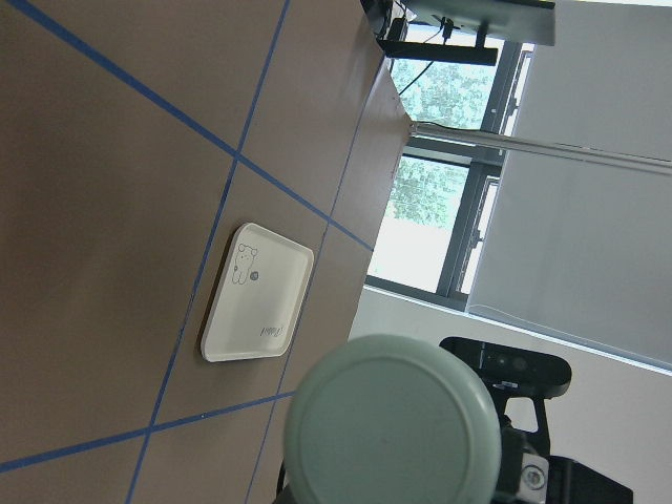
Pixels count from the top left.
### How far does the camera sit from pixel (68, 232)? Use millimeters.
About 472 millimeters.

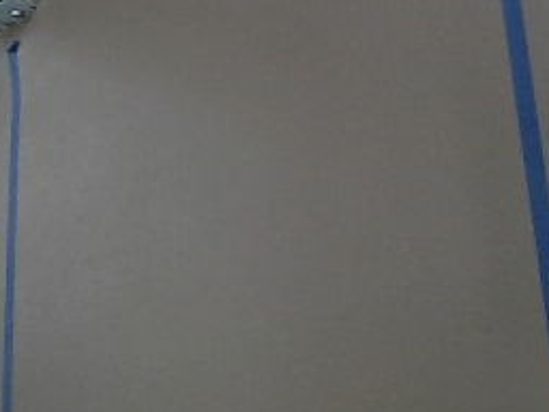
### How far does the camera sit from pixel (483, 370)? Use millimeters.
About 450 millimeters.

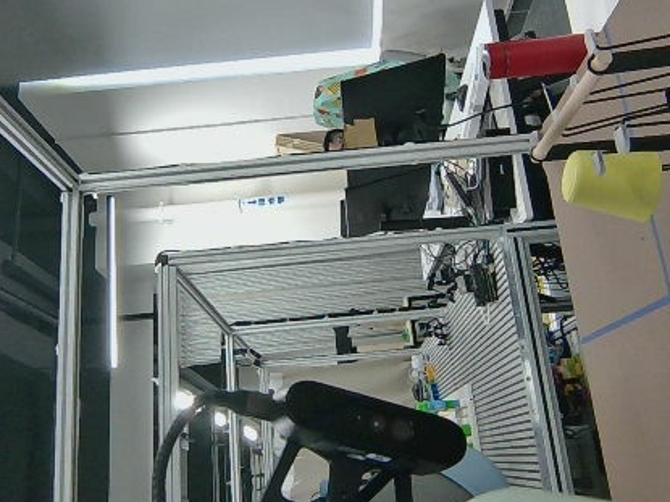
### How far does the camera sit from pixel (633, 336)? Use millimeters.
About 1116 millimeters.

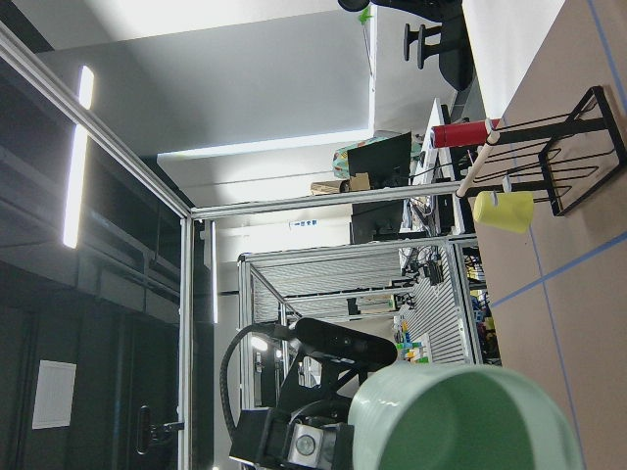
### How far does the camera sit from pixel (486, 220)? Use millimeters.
About 800 millimeters.

